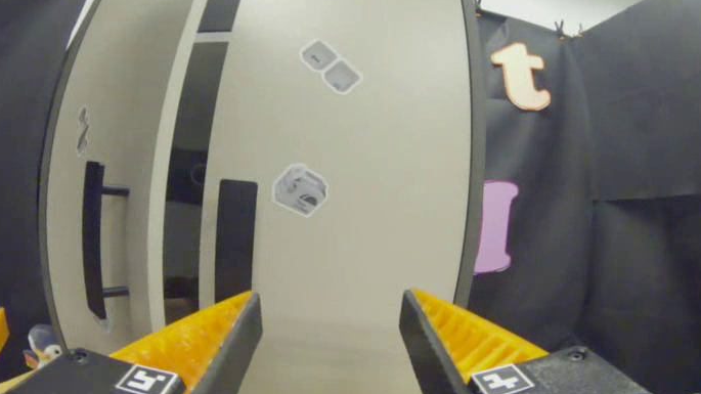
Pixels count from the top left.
What is the depth value of pixel (248, 207) in inches? Answer in JSON.

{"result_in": 8.8}

please estimate depth for pixel (215, 206)
[inches] Answer in JSON.

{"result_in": 8.9}

Tell me the distance from the viewpoint to pixel (354, 214). [inches] Answer in JSON.

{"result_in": 9.6}

